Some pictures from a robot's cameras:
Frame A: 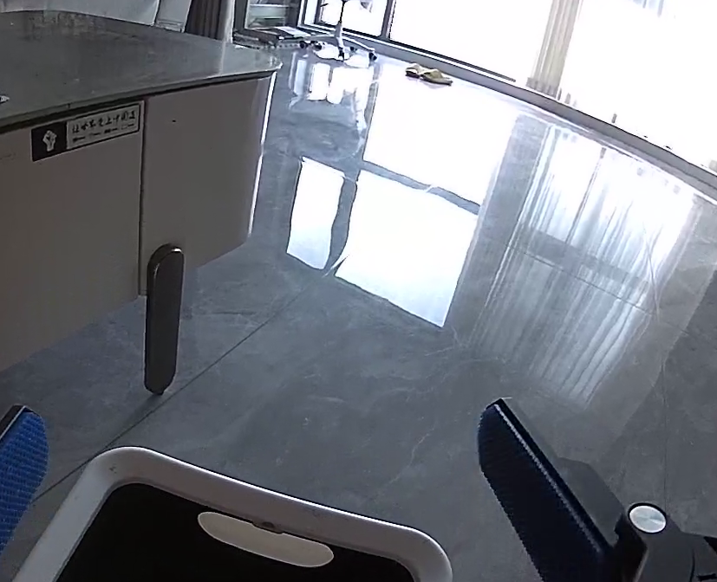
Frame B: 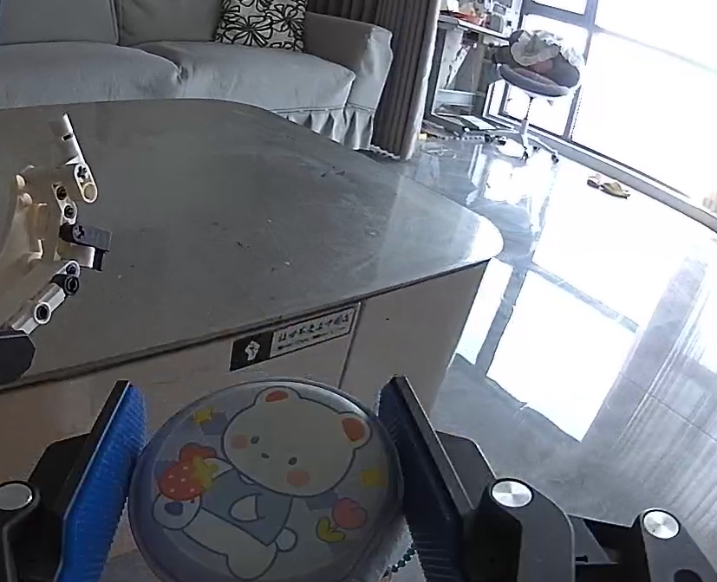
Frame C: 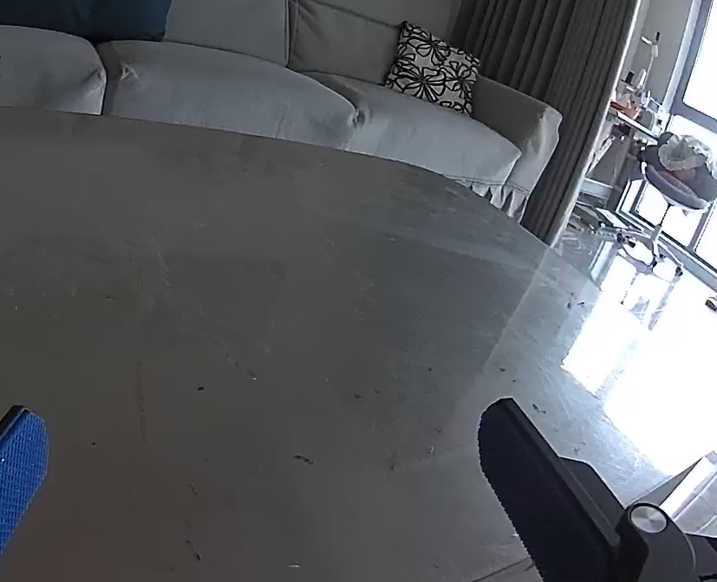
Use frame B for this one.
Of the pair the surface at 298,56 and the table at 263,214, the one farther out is the surface at 298,56.
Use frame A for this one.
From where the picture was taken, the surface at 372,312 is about 3 ft away.
